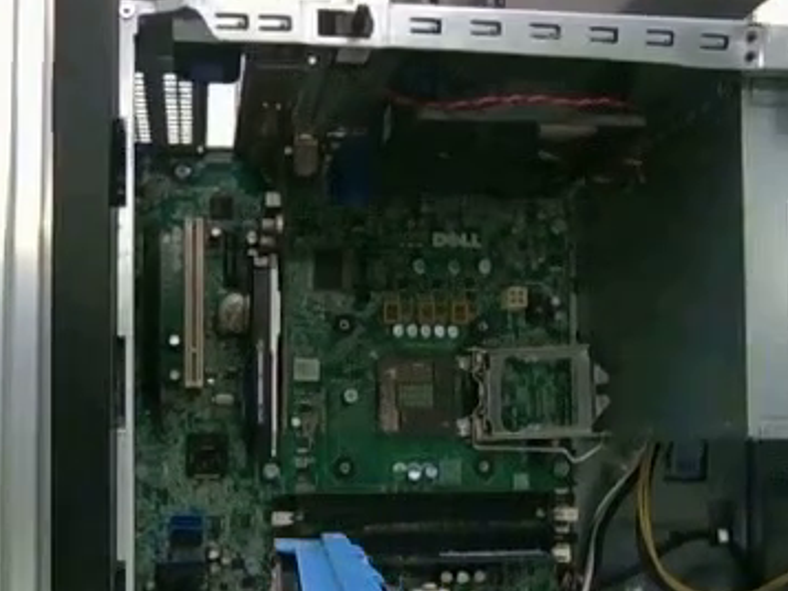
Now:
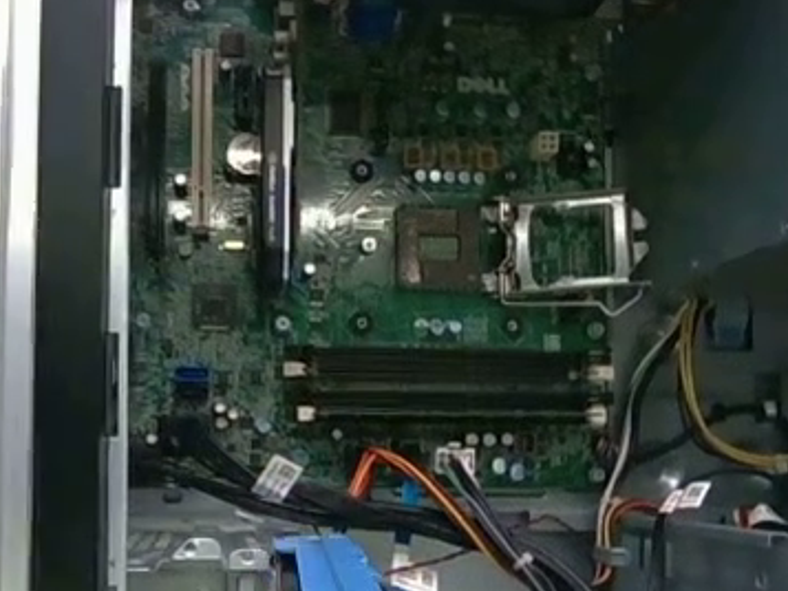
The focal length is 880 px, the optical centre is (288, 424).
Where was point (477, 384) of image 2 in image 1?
[451, 525]
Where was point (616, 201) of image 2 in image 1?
[581, 354]
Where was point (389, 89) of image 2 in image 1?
[369, 246]
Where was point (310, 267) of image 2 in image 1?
[296, 418]
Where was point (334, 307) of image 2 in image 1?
[318, 453]
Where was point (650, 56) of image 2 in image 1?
[610, 222]
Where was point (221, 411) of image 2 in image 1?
[215, 557]
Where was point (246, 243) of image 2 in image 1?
[236, 396]
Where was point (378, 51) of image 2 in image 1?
[358, 210]
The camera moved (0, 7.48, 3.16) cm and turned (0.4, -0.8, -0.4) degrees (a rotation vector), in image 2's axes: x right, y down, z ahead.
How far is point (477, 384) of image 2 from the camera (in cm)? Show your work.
Same point in image 1: (451, 525)
Lens distortion: small
Without the rotation = (451, 525) rotated by (-0.4, 0.8, 0.4) degrees = (463, 533)
Shift in y = 533 - 384 = 149 px
Pixels from centre = 533 - 424 = 109 px
Depth = (focal length * move down - pixels from centre * move ahead) / shift = (880 * 7.48 - 109 * 3.16) / 149 = (6582.4 - 344.44) / 149 = 6237.96 / 149 = 41.9 cm
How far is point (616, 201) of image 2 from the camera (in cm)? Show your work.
Same point in image 1: (581, 354)
Lens distortion: small
Without the rotation = (581, 354) rotated by (-0.4, 0.8, 0.4) degrees = (595, 362)
Shift in y = 362 - 201 = 161 px
Pixels from centre = 362 - 424 = -62 px
Depth = (focal length * move down - pixels from centre * move ahead) / shift = (880 * 7.48 - (-62) * 3.16) / 161 = (6582.4 - (-195.92)) / 161 = 6778.32 / 161 = 42.1 cm
